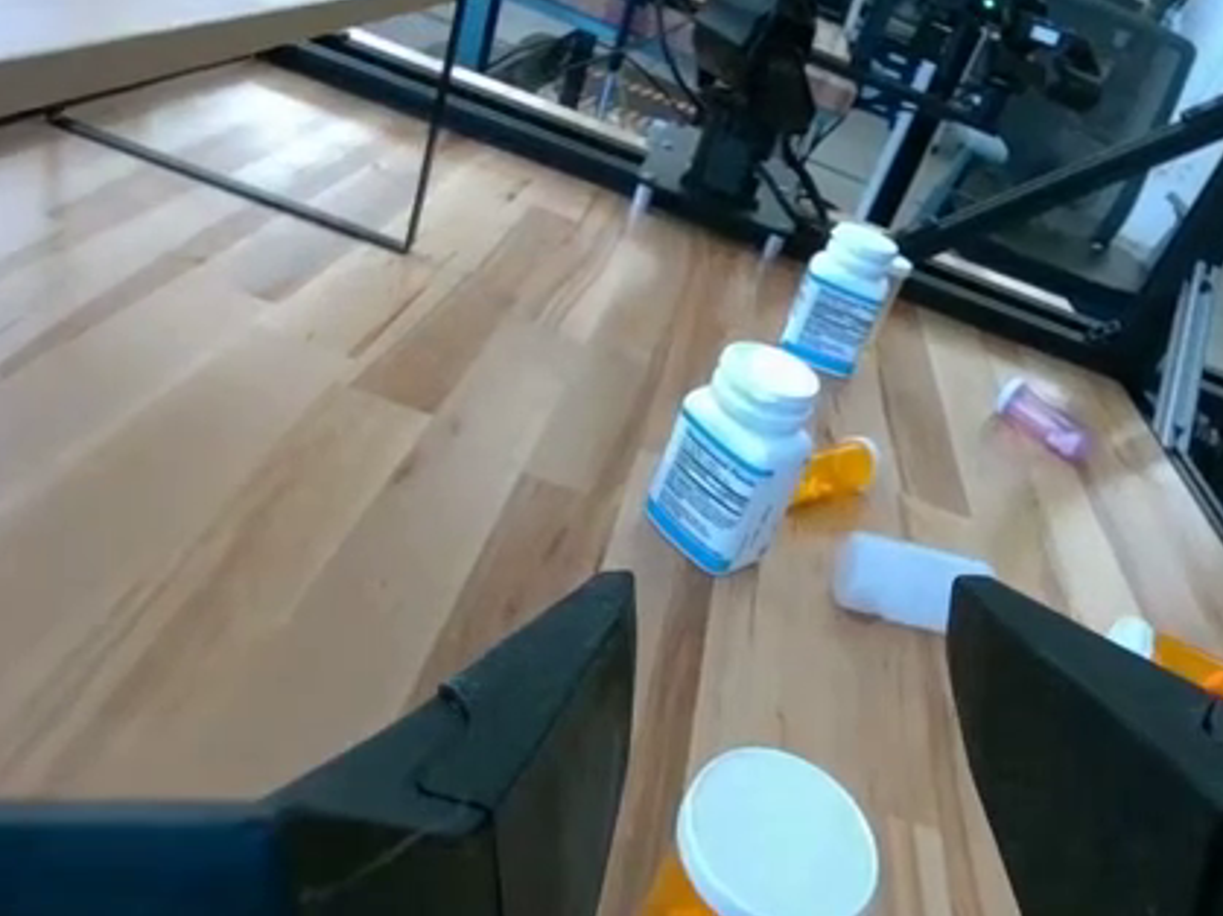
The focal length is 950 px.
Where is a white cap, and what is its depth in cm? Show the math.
Location: (780, 856)
Edges: (685, 802), (870, 895)
Span in the image = √((870 − 685)² + (895 − 802)²) = 207 px
Real span ≈ 4.4 cm
Depth = focal length × real span / span in the image = 950 × 4.4 / 207 = 20.2 cm
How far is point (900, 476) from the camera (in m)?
0.51
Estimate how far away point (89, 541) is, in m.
0.29
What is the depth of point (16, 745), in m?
0.23
